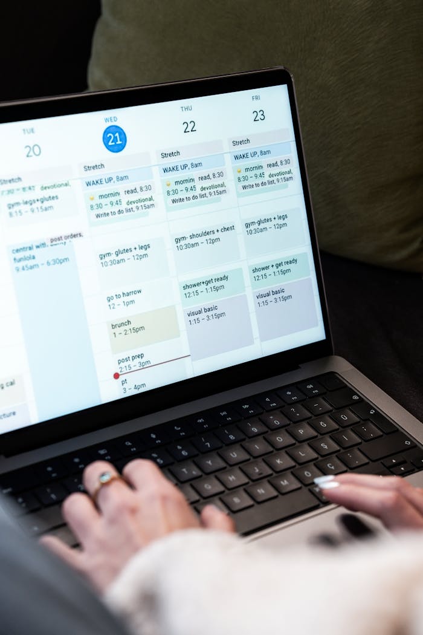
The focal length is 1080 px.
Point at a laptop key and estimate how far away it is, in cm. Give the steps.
Location: (274, 511)
Endpoints: (235, 525), (315, 498)
Size in pixels = √((315 - 235)² + (525 - 498)²) = 84 px
Actual size ≈ 5.0 cm
Distance = focal length · actual size / size in pixels = 1080 · 5.0 / 84 = 64.3 cm
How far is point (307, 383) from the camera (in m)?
0.755
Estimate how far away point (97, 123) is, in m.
0.694
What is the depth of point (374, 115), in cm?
89.2
